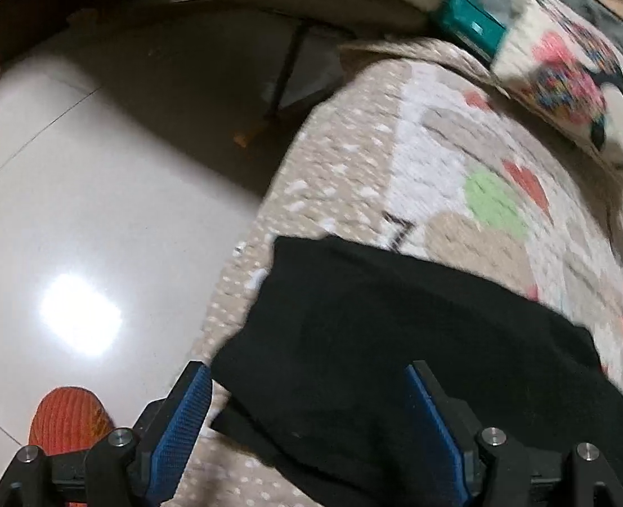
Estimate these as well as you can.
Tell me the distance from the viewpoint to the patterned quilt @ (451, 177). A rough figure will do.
280 mm
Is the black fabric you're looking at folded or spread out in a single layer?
It looks folded, with layers visible at its edge.
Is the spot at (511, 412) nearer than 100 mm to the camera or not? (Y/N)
N
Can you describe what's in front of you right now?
A black piece of fabric lies on a beige and white patterned cover beside a shiny pale tiled floor, with the two blue-padded fingers of my gripper in the foreground.
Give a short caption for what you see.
Dark cloth on a patterned cover
